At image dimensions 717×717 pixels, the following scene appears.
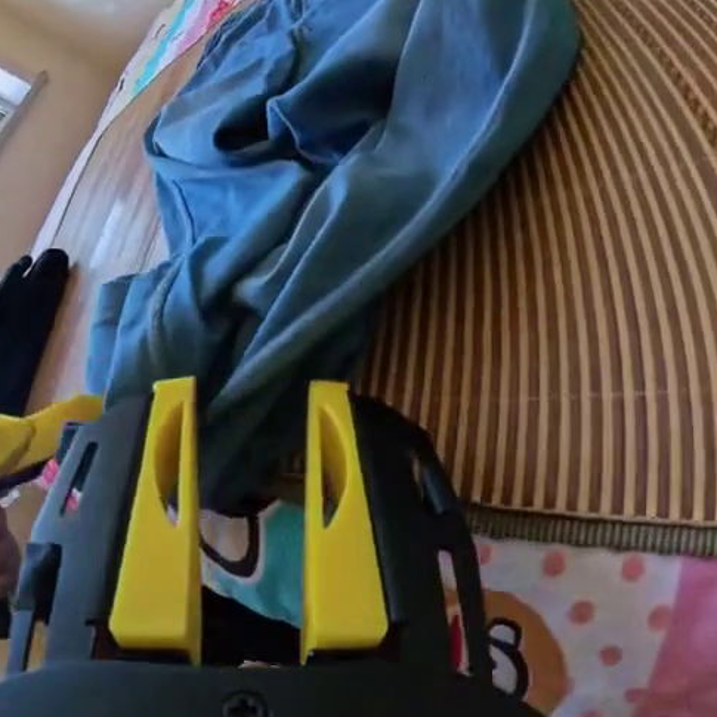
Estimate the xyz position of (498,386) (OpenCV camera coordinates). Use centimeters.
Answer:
(5.7, 1.0, 16.5)

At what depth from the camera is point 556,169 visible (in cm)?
18.1

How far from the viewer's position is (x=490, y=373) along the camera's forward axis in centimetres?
16.8

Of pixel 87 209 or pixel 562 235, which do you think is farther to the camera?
pixel 87 209

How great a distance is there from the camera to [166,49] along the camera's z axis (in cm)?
81.7

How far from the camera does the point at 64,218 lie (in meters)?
0.756

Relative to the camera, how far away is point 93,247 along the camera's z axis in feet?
1.746

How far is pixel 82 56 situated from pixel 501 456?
2.084m

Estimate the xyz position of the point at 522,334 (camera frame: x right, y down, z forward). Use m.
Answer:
(0.067, -0.010, 0.167)

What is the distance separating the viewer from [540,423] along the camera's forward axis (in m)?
0.152

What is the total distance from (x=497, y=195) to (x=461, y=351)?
80mm

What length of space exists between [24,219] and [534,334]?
1659 millimetres

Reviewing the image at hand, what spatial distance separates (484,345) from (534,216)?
0.065 meters

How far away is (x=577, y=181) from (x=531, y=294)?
0.062 m

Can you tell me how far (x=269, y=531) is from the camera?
182mm

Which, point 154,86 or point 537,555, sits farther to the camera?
point 154,86

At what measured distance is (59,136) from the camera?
3.959 ft

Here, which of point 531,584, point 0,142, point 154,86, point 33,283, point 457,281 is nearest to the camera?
point 531,584

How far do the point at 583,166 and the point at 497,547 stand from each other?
168 millimetres

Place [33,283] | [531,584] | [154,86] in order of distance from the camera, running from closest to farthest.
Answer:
[531,584] < [33,283] < [154,86]

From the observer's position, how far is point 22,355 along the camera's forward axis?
489 millimetres

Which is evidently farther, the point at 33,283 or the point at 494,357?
the point at 33,283

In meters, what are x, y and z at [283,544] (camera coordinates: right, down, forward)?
(-0.032, 0.086, 0.176)
